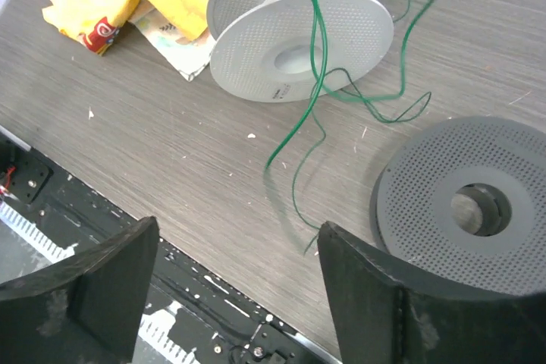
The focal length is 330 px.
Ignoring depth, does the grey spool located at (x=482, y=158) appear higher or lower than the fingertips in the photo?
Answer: higher
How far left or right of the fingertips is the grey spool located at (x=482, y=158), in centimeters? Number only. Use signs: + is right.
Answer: 25.2
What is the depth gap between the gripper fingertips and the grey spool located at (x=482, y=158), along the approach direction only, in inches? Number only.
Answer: 6.1
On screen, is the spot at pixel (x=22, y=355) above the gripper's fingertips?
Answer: no
